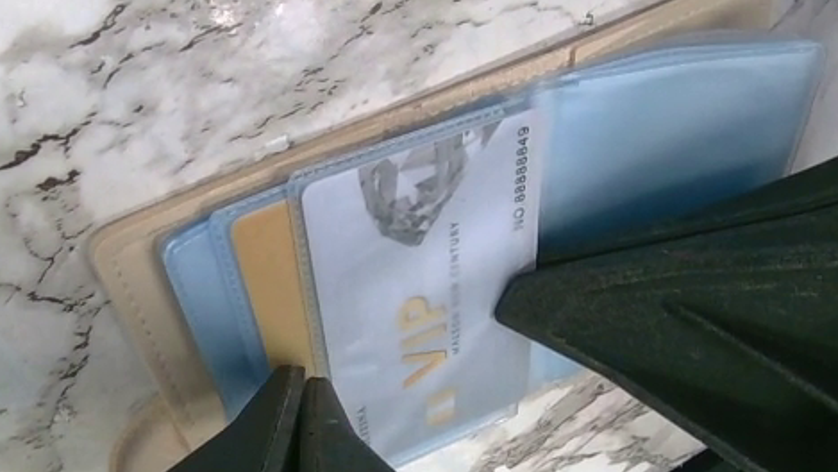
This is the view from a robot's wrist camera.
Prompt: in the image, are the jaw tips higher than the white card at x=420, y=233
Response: no

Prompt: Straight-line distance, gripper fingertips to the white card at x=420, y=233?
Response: 0.043 m

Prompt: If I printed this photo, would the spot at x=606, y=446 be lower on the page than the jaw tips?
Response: yes

